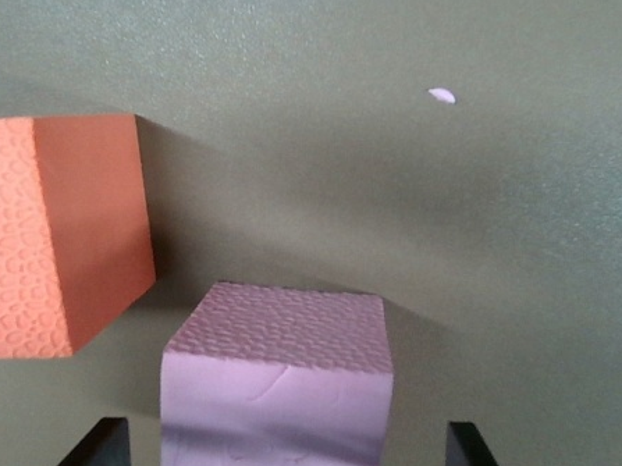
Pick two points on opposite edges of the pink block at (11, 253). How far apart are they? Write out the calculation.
Actual size ≈ 5.9 cm
Endpoints: (8, 119), (15, 356)
Size in the image = sqrt((15 - 8)^2 + (356 - 119)^2) = 237 px
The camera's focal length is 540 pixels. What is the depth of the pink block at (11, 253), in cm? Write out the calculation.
Distance from the camera = focal length * actual size / size in the image = 540 * 5.9 / 237 = 13.4 cm
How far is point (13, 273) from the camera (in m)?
0.130
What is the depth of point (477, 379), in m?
0.199
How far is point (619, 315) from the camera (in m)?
0.191
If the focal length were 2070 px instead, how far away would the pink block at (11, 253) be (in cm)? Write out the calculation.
Distance from the camera = focal length * actual size / size in the image = 2070 * 5.9 / 237 = 51.5 cm
